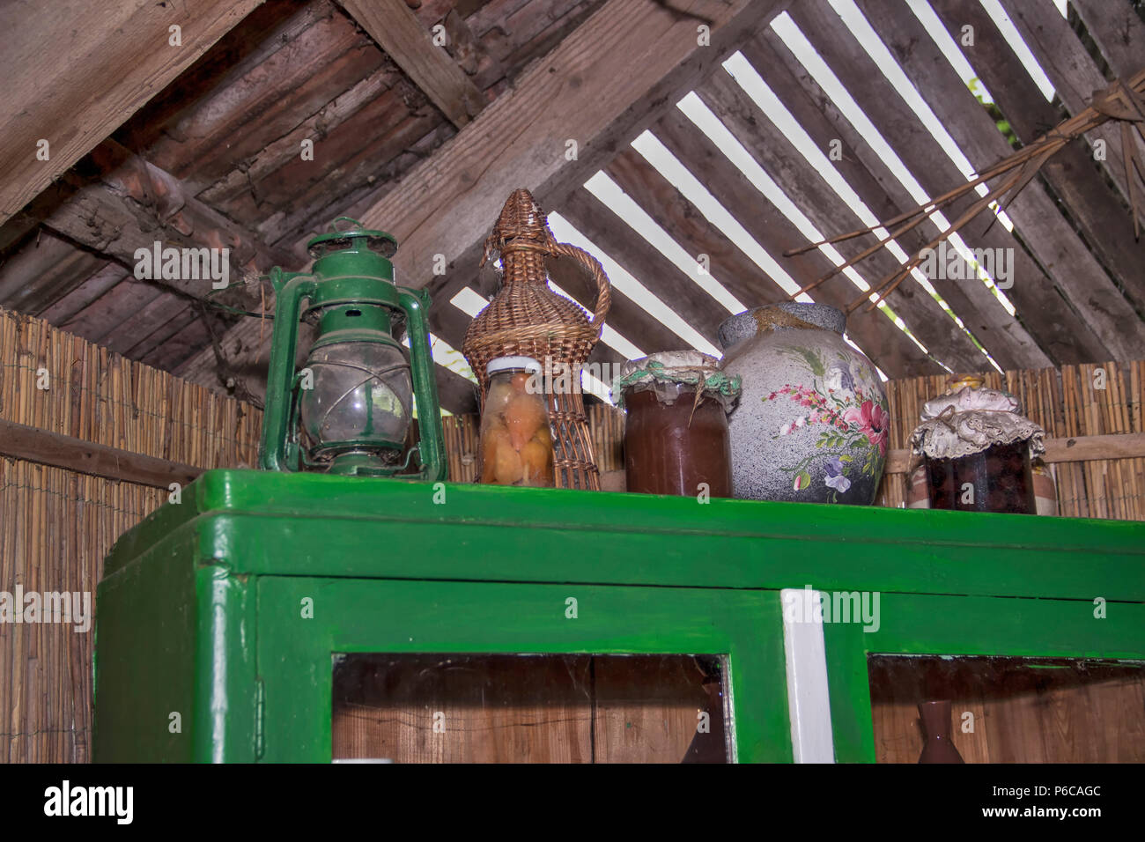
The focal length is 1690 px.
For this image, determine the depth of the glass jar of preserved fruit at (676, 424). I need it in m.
1.82

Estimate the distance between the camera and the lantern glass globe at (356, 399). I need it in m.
1.68

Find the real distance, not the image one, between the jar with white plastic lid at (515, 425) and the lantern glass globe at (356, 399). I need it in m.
0.19

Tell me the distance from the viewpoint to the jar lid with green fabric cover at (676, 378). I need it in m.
1.84

